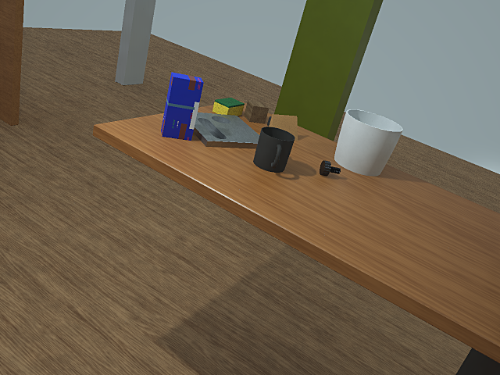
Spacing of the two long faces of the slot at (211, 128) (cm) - 3.5 centimeters
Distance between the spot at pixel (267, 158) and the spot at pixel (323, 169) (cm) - 15.7 centimeters
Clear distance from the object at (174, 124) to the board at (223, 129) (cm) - 1.8 centimeters
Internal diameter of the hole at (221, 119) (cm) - 5.5 centimeters
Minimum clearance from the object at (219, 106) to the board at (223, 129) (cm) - 1.4 centimeters
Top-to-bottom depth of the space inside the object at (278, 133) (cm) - 7.9 centimeters
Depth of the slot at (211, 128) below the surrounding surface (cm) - 1.5 centimeters
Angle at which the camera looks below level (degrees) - 25°
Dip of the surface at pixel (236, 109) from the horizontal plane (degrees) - 89°
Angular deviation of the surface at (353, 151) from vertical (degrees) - 5°
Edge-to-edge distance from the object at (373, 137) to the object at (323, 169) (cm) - 8.1 centimeters
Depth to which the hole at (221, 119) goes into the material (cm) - 1.3 centimeters
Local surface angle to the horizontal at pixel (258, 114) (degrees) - 90°
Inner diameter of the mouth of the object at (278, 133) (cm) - 8.1 centimeters
